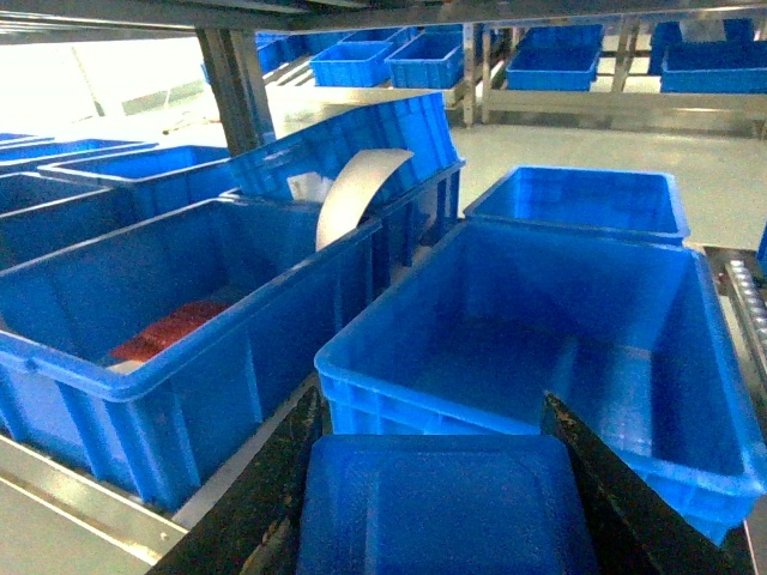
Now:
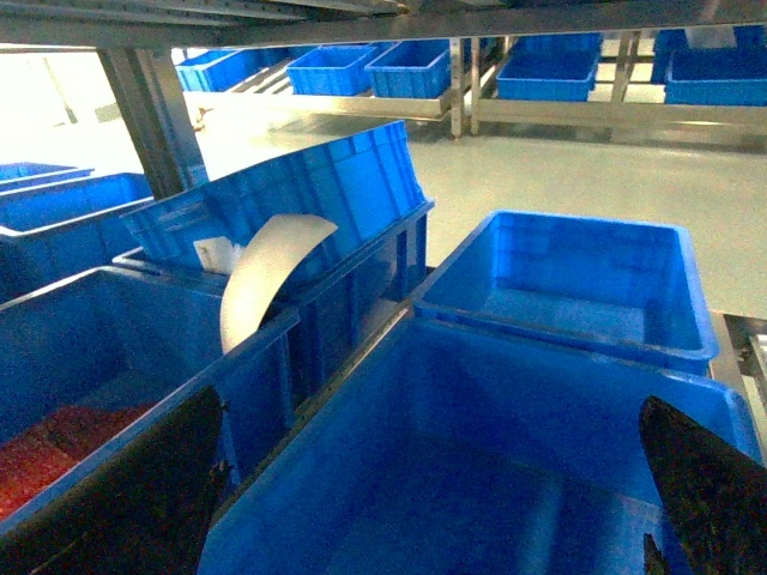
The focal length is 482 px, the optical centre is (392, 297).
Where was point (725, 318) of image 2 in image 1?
[705, 249]
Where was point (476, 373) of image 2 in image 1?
[515, 260]
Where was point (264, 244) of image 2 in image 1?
[356, 168]
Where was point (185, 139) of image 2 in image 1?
[262, 109]
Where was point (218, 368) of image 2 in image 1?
[336, 245]
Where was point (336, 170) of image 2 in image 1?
[398, 123]
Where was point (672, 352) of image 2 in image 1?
[657, 234]
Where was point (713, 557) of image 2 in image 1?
on the gripper
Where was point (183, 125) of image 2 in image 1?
[261, 97]
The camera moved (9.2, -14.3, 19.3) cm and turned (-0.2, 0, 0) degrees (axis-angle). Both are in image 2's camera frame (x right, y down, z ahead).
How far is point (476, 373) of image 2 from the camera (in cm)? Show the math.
In image 1: (515, 260)
Lens distortion: small
Corrected for the turn = (515, 260) rotated by (0.2, 0, 0) degrees = (515, 258)
Shift in y = 258 - 373 = -115 px
Pixels from centre = 258 - 297 = -39 px
Depth = (focal length * move down - pixels from centre * move ahead) / shift = (482 * (-14.3) - (-39) * 19.3) / (-115) = (-6892.6 - (-752.7)) / (-115) = -6139.9 / (-115) = 53.4 cm
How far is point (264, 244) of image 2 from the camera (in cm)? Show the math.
In image 1: (356, 168)
Lens distortion: small
Corrected for the turn = (356, 168) rotated by (0.2, 0, 0) degrees = (356, 166)
Shift in x = 356 - 264 = 92 px
Pixels from centre = 356 - 392 = -36 px
Depth = (focal length * move right - pixels from centre * move ahead) / shift = (482 * 9.2 - (-36) * 19.3) / 92 = (4434.4 - (-694.8)) / 92 = 5129.2 / 92 = 55.8 cm
